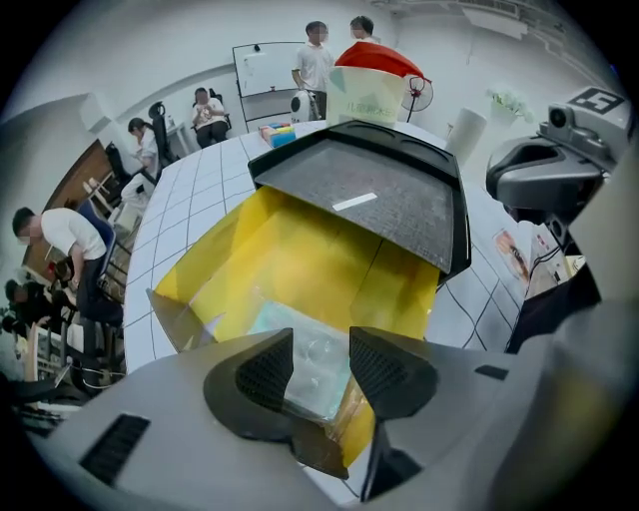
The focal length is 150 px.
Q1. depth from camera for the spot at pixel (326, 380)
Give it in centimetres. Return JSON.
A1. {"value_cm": 9.7}

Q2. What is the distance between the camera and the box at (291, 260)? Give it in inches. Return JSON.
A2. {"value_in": 6.2}

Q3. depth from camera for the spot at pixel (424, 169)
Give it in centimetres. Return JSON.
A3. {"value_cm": 15.7}

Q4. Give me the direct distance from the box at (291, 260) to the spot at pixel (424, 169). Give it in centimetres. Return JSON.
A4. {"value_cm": 20.5}

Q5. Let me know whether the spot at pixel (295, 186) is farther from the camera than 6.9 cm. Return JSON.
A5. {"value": true}

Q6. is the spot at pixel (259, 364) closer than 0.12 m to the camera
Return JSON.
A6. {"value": true}

